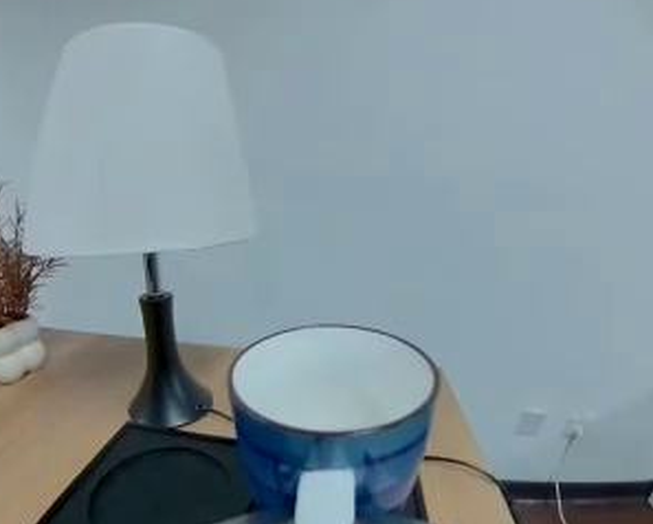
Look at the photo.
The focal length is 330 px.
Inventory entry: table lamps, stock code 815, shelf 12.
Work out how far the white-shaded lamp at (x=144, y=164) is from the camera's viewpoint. 21 centimetres
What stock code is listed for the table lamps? Stock code 815
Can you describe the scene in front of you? A blue mug with a pale interior is close to me, above a black tray on a light wooden table. Behind it stand a lamp with a white shade and, at the left edge, a white pot holding a reddish-brown plant. The wall behind is plain and pale, with a cord plugged into an outlet low on the right.
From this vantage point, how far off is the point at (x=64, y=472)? 22 centimetres
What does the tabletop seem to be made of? It seems to be made of light-coloured wood or a wood-look laminate.
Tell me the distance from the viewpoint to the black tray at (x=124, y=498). 13 centimetres
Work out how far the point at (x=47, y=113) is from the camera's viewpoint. 22 centimetres
